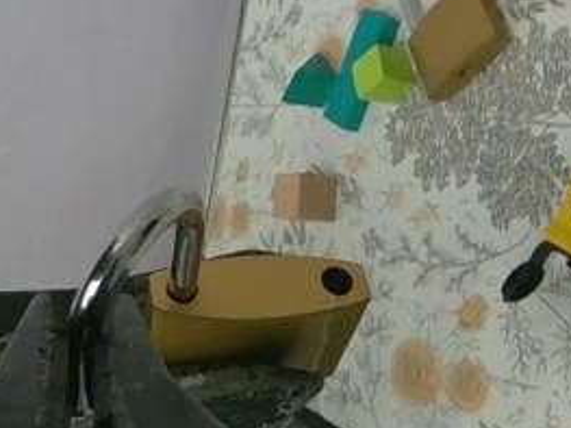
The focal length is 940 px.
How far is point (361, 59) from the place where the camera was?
597mm

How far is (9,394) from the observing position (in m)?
0.10

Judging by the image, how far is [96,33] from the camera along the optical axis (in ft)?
2.60

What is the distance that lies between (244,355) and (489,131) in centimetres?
39.6

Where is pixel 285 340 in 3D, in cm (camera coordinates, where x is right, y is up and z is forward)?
(-0.1, -2.2, 16.8)

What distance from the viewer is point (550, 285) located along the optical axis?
1.634ft

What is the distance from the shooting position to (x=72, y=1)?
2.544 feet

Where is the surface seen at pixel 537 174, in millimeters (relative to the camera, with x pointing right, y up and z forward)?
(123, 20, 511)

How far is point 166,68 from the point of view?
833 mm

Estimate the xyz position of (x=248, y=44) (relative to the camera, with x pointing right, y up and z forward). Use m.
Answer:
(-0.032, 0.134, 0.754)

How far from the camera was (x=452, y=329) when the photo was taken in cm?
54.9

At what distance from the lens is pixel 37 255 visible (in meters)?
0.80

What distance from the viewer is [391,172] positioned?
60.1cm

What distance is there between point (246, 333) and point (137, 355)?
0.177 feet
